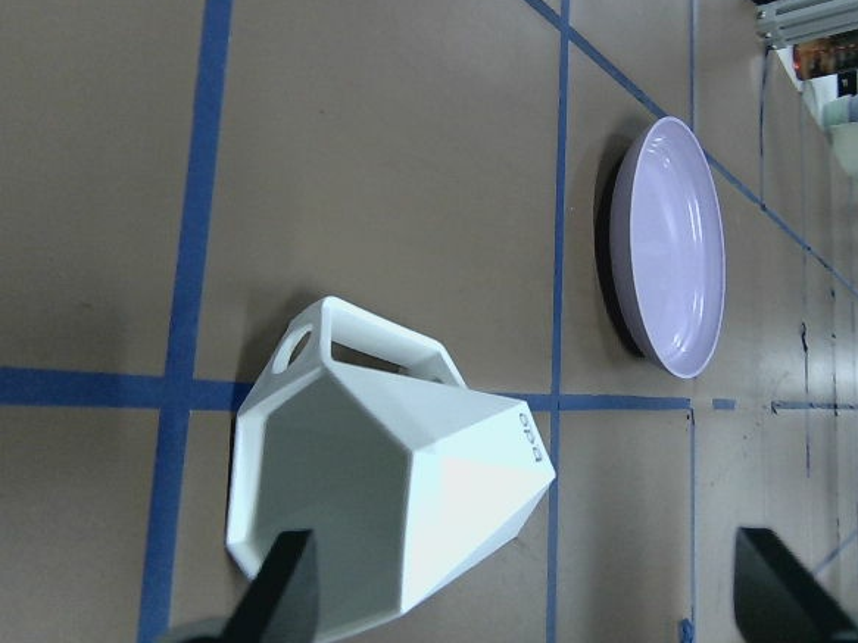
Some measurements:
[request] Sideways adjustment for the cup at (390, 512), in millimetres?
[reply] Left 36 mm.
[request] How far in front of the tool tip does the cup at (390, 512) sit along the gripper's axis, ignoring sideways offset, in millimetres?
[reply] 30 mm.
